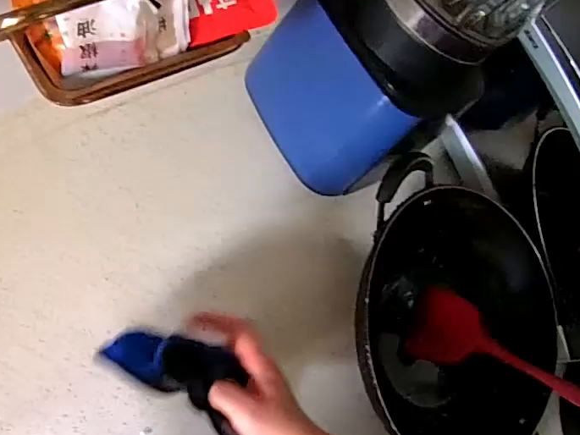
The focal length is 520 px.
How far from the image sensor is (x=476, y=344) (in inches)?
23.98

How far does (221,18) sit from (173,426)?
14.98 inches

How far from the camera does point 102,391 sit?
0.465 metres

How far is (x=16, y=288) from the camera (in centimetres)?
46.0

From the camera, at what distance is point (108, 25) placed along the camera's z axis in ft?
0.975

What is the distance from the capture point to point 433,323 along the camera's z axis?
0.615m

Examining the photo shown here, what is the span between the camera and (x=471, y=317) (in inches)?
24.27

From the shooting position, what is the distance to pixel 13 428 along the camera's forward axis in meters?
0.418

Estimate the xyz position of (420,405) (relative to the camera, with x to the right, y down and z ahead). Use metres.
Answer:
(0.169, 0.211, 0.589)

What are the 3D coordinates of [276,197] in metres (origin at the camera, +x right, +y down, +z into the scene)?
(-0.016, -0.022, 0.609)

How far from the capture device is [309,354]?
0.567 meters

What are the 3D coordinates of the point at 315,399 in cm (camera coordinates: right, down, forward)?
(3.6, 19.6, 55.8)

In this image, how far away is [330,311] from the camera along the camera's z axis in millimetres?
597
